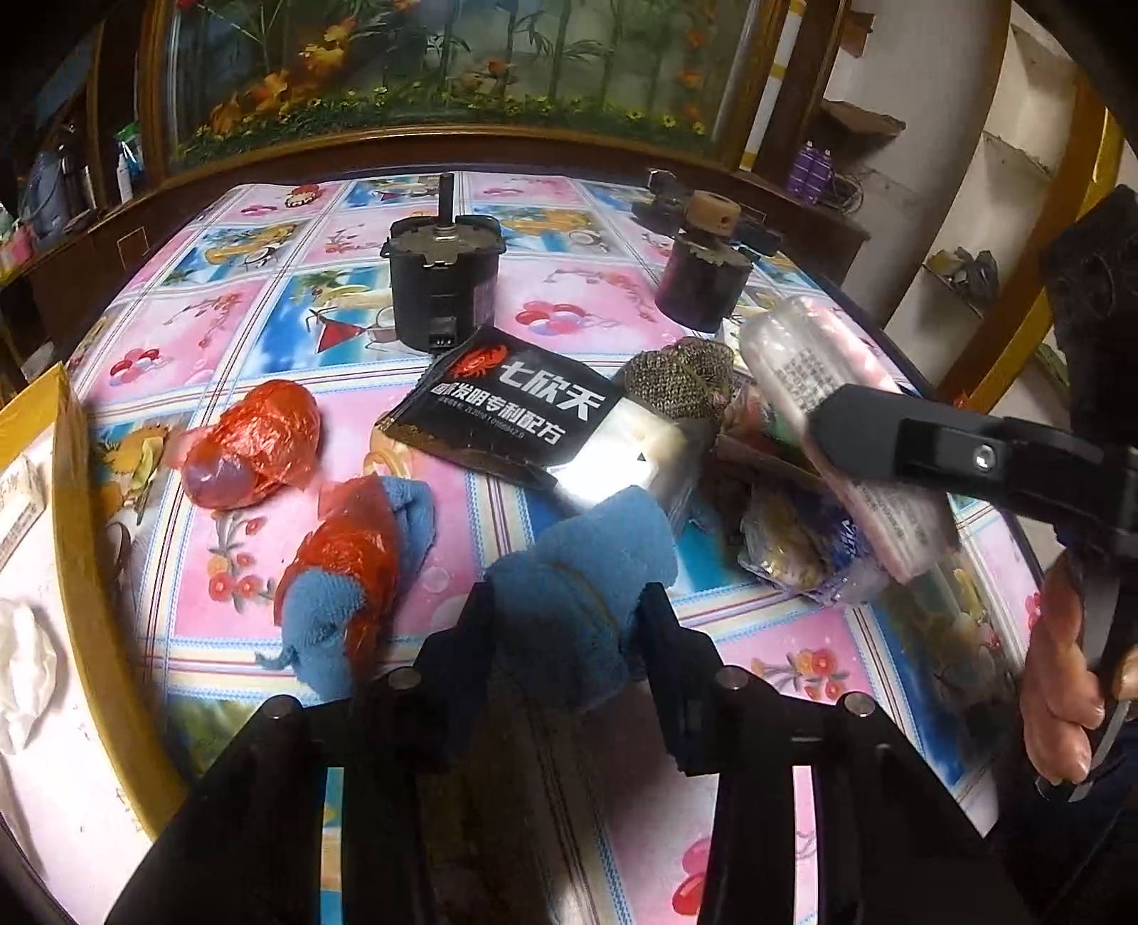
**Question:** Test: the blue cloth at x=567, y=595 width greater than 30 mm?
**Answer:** yes

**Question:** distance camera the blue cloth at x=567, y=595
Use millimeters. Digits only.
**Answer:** 109

